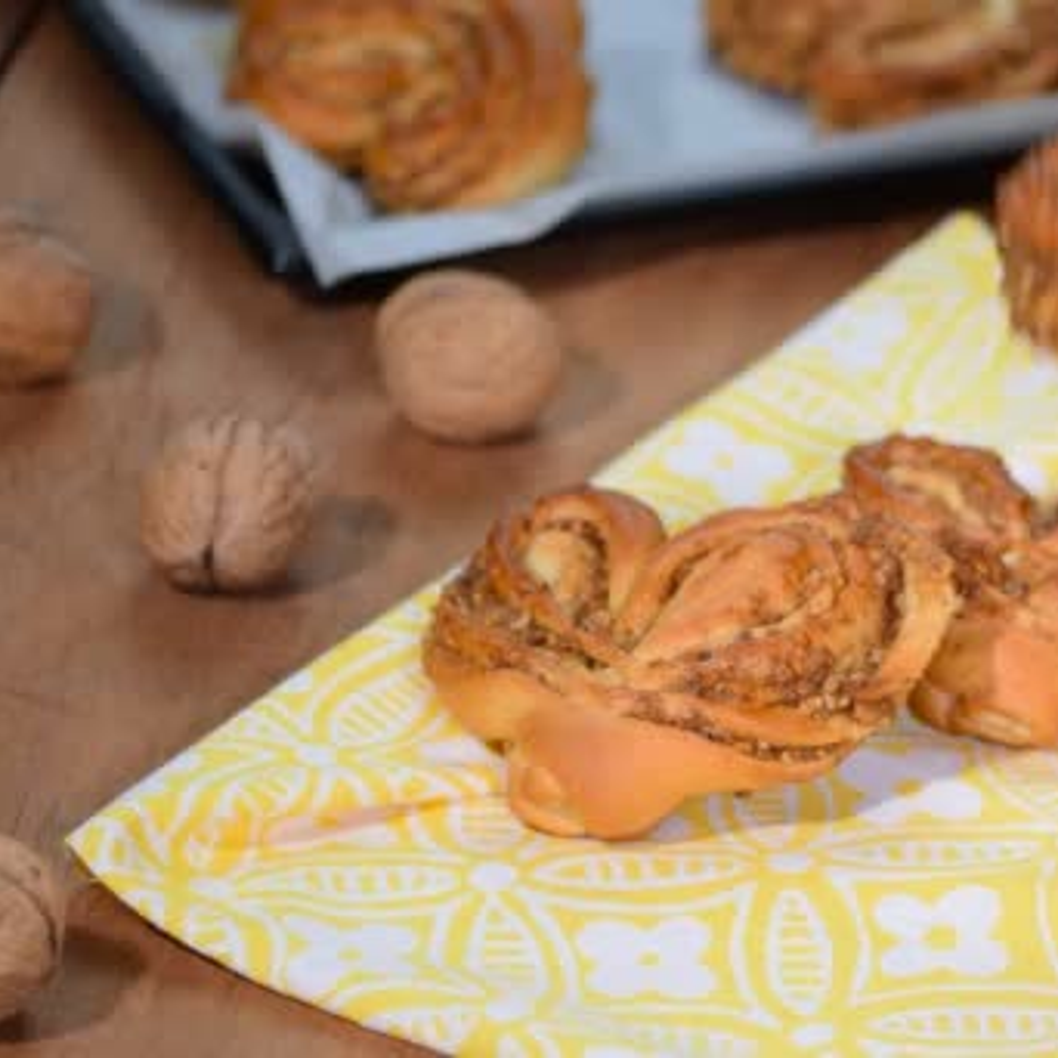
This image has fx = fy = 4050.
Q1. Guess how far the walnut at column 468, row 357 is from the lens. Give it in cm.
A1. 87.1

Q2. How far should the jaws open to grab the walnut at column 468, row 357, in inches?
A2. 1.5

